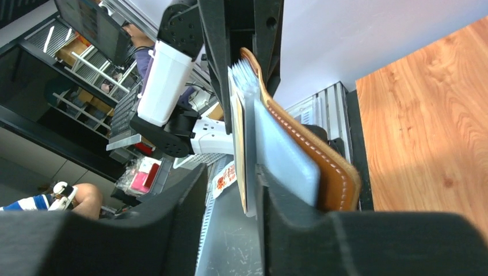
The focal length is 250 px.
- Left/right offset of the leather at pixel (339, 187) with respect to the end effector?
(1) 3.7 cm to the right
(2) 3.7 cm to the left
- 1
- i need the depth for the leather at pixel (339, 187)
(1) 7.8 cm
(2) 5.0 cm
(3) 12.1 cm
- 1
